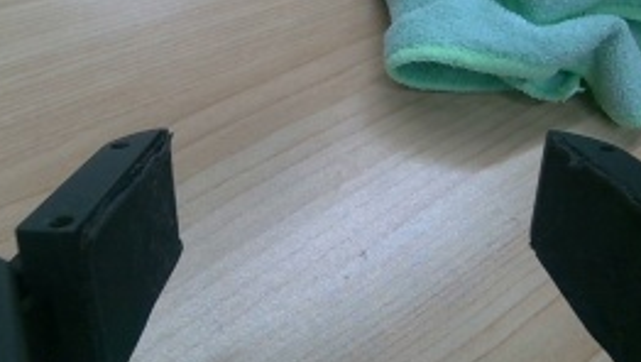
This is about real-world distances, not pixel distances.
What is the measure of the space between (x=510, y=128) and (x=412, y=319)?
0.09 metres

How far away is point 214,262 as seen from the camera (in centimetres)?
16.3

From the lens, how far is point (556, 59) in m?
0.18

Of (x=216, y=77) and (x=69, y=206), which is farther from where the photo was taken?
(x=216, y=77)

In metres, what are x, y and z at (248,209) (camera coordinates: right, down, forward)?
(-0.023, 0.009, 0.173)

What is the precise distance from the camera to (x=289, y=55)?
0.692 ft

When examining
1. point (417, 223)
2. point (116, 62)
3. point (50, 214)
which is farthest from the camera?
point (116, 62)

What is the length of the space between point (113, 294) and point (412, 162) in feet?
0.43

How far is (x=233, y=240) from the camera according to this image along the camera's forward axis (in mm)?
167

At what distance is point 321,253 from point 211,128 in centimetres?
6.0

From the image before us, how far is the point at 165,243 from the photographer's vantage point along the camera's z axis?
100 mm

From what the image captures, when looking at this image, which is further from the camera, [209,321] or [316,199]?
[316,199]

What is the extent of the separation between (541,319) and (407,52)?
0.320ft

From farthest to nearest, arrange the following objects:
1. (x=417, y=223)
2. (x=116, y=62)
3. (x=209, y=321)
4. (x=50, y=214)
(x=116, y=62)
(x=417, y=223)
(x=209, y=321)
(x=50, y=214)

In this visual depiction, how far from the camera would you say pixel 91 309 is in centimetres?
7.3

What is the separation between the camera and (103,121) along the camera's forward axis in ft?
0.61

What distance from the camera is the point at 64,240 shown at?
0.07 meters

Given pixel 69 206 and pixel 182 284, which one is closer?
pixel 69 206

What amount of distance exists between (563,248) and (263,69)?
0.456 feet

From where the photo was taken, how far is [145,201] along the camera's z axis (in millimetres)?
90

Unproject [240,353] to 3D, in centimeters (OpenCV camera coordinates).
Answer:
(-2.2, 4.8, 15.0)

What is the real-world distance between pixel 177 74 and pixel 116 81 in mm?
22

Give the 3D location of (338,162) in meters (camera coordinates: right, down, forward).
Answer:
(0.006, -0.006, 0.187)
